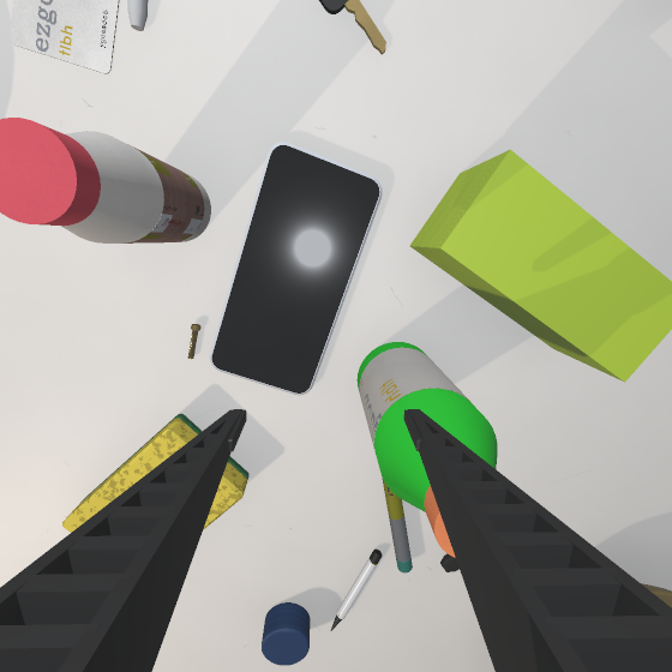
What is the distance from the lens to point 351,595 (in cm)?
30.8

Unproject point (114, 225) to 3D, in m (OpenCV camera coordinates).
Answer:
(-0.085, -0.042, 0.144)

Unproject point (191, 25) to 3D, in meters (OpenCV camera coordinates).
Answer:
(-0.081, -0.175, 0.212)

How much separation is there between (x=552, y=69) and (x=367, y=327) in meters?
0.191

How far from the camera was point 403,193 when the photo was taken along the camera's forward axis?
0.784 ft

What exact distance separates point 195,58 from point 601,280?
0.833 feet

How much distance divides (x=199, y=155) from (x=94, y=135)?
9.5 cm

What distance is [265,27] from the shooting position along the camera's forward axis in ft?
0.700

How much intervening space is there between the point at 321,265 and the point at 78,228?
0.435ft

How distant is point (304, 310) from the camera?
24.6cm

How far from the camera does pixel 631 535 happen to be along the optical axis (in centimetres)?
31.4

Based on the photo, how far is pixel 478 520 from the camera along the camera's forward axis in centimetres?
8.5

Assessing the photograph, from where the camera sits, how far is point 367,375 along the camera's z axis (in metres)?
0.238

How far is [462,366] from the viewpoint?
0.885ft

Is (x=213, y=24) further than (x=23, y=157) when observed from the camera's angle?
Yes

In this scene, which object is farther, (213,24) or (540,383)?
(540,383)

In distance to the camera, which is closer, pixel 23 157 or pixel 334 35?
pixel 23 157
